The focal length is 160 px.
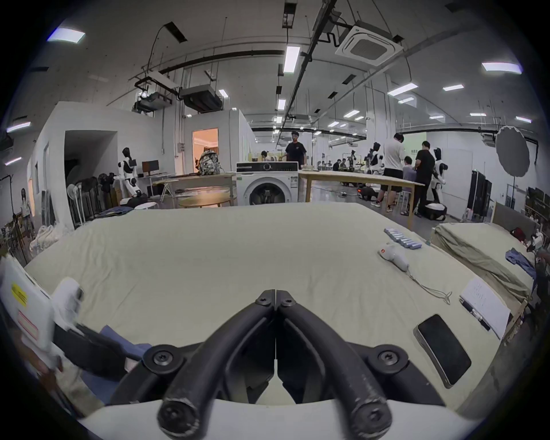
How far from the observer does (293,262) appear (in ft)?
1.46

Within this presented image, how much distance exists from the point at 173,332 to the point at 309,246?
0.45m

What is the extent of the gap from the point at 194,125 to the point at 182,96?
5.537 ft

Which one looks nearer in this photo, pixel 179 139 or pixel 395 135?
pixel 395 135

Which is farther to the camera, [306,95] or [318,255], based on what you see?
[306,95]

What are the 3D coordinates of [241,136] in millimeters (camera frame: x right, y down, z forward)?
(-1387, -3480, 6133)

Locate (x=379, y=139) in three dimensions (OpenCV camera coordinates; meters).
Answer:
(4.129, -3.190, 5.043)

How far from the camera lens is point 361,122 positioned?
7.03 m

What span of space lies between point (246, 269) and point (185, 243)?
0.951 ft

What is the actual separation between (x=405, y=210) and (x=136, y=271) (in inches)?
160.12

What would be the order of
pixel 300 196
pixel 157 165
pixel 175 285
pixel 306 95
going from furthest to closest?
pixel 306 95 > pixel 157 165 > pixel 300 196 > pixel 175 285

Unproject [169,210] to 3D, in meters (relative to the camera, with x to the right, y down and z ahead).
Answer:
(-0.718, -0.064, 0.963)

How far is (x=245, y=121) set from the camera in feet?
21.39

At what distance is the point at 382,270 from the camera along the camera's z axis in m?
0.38

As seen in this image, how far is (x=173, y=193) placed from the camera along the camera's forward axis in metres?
1.73

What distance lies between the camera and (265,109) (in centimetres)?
746.9

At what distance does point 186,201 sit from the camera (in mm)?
1832

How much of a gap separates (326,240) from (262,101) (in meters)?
9.27

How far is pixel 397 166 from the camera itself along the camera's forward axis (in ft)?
8.34

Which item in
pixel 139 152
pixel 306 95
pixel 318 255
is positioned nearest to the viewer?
pixel 318 255

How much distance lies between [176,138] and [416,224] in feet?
24.74

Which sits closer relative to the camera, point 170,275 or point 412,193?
point 170,275

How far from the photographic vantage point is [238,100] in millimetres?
7169
